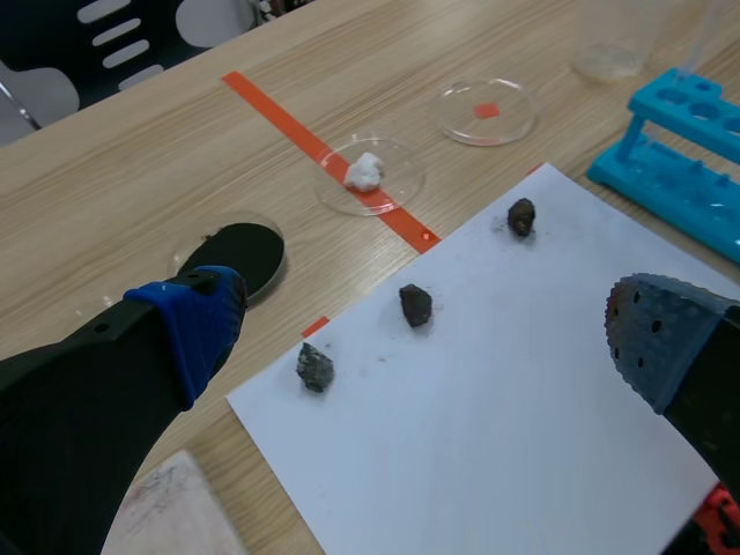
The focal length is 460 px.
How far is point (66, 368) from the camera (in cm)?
6.5
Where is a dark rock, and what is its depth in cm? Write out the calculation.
Pixel: (414, 300)
Edges: (407, 285), (425, 321)
Size in pixels = sqrt((425 - 407)^2 + (321 - 285)^2) = 40 px
Actual size: about 2.6 cm
Distance from the camera = focal length * actual size / size in pixels = 460 * 2.6 / 40 = 29.9 cm
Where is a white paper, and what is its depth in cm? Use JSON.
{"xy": [481, 433], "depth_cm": 25.5}
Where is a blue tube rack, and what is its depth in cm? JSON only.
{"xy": [697, 199], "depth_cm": 31.4}
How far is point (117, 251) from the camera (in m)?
0.36
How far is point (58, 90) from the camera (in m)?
0.96
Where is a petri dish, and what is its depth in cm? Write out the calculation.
Pixel: (483, 112)
Edges: (434, 112), (535, 112)
Size in pixels = 535 - 434 = 101 px
Actual size: about 9.1 cm
Distance from the camera = focal length * actual size / size in pixels = 460 * 9.1 / 101 = 41.4 cm
